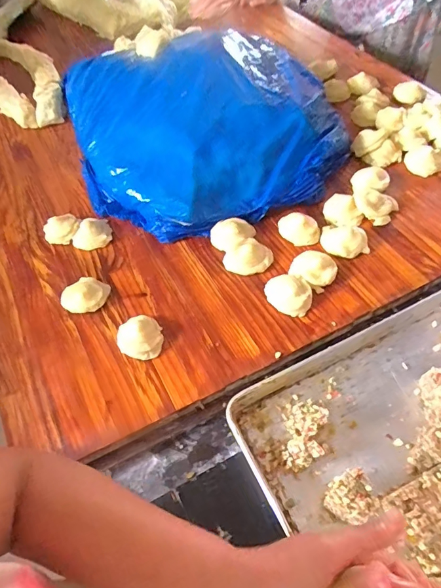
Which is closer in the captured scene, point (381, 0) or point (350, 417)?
point (350, 417)

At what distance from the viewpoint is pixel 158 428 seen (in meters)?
0.650

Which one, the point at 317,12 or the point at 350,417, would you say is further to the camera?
the point at 317,12

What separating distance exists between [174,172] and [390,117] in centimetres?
55.4

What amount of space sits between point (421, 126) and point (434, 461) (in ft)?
2.581

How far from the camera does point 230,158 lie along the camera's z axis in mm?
877

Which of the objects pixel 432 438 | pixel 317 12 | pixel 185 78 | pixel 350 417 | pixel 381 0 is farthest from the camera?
pixel 317 12

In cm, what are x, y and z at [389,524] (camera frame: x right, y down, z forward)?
(11.6, 15.9, 28.1)

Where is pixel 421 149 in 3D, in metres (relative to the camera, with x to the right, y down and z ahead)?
(0.451, -0.324, 0.960)

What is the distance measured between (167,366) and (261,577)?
447mm

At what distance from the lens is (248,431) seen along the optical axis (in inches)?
24.66

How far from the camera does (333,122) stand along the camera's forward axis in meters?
0.969

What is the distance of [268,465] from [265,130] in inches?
26.21

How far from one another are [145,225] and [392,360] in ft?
1.769

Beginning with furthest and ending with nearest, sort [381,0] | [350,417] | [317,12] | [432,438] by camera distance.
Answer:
[317,12] > [381,0] > [350,417] > [432,438]

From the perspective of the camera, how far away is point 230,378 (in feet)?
2.187

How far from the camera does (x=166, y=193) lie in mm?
843

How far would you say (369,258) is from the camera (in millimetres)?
797

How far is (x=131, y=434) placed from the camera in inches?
24.66

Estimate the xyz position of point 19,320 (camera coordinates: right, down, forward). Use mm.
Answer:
(-374, 51, 761)

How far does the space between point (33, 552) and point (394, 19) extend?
5.699ft

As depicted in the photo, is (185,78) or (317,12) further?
(317,12)

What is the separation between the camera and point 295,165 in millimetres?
885
